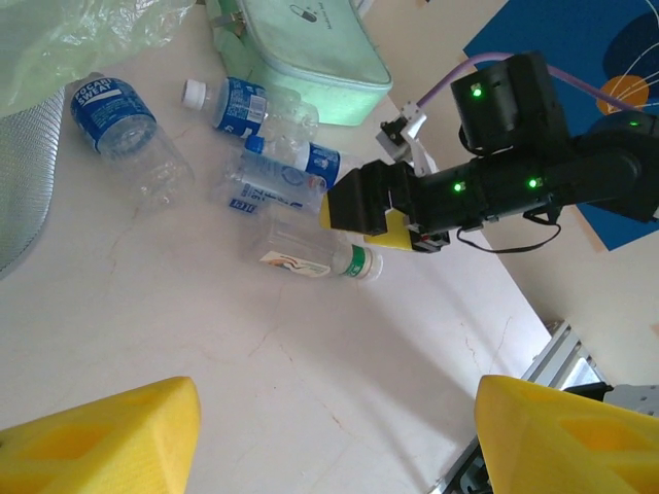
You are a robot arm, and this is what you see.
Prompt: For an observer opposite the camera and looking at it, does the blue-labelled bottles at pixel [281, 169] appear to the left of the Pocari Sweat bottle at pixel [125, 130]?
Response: Yes

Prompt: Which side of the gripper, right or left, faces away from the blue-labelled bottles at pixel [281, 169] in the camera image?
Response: Right

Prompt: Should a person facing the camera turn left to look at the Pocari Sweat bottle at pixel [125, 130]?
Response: No

